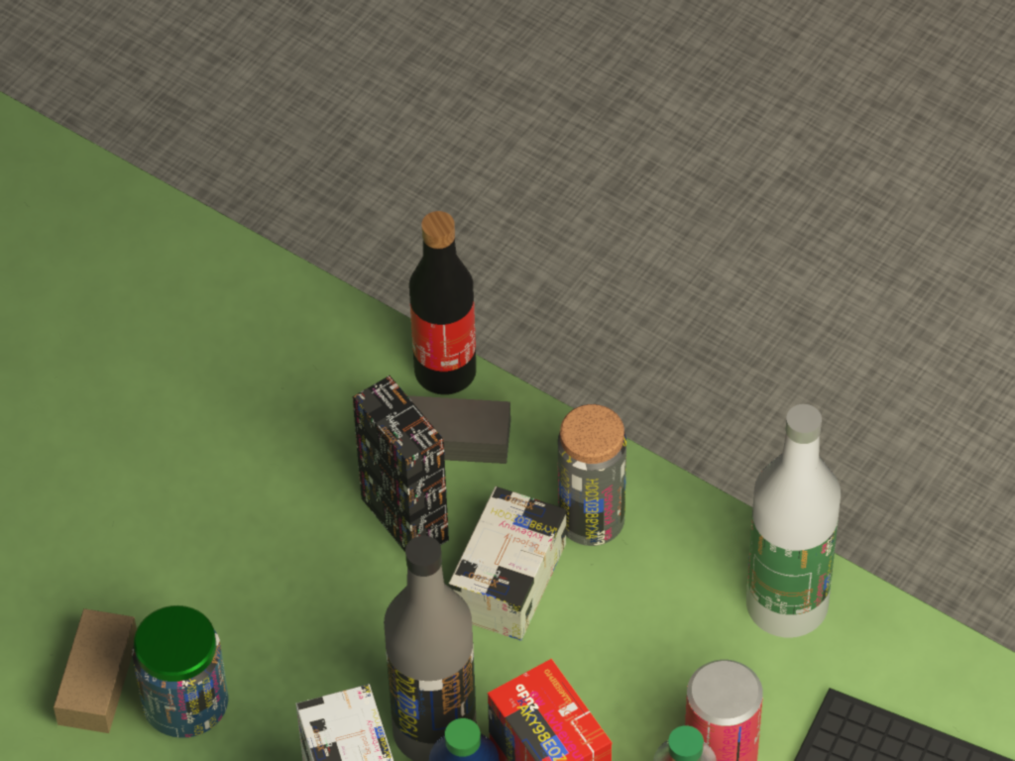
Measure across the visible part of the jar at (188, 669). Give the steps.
Physical size ≈ 7.6 cm
Edge pixels: (137, 679), (222, 663)
Size in pixels = √((222 − 137)² + (679 − 663)²) = 86 px
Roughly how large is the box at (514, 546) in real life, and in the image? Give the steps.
Physical size ≈ 12.7 cm
Edge pixels: (478, 626), (536, 500)
Size in pixels = √((536 − 478)² + (626 − 500)²) = 139 px
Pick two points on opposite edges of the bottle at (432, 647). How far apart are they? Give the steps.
Physical size ≈ 7.4 cm
Edge pixels: (386, 651), (472, 644)
Size in pixels = √((472 − 386)² + (651 − 644)²) = 86 px
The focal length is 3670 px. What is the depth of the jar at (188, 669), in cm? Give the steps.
Distance from the camera = focal length × physical size / size in pixels = 3670 × 7.6 / 86 = 324.3 cm
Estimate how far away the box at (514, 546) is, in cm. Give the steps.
Distance from the camera = focal length × physical size / size in pixels = 3670 × 12.7 / 139 = 335.3 cm
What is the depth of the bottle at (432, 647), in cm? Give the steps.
Distance from the camera = focal length × physical size / size in pixels = 3670 × 7.4 / 86 = 315.8 cm
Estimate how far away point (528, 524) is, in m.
3.361
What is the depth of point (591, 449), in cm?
329.6
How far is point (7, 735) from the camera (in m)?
3.313
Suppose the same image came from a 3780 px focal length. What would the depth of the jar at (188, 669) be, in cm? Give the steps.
Distance from the camera = focal length × physical size / size in pixels = 3780 × 7.6 / 86 = 334.0 cm
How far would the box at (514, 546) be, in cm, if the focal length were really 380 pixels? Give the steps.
Distance from the camera = focal length × physical size / size in pixels = 380 × 12.7 / 139 = 34.7 cm
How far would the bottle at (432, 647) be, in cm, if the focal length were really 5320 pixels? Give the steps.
Distance from the camera = focal length × physical size / size in pixels = 5320 × 7.4 / 86 = 457.8 cm
